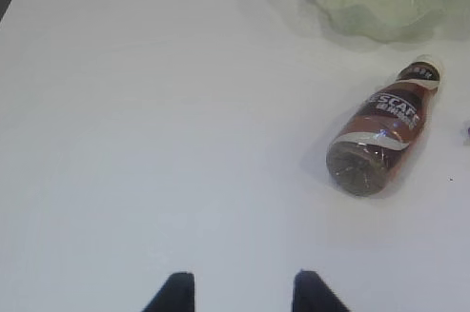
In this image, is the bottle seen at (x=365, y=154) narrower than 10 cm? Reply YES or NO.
YES.
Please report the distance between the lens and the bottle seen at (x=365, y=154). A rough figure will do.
Roughly 37 cm.
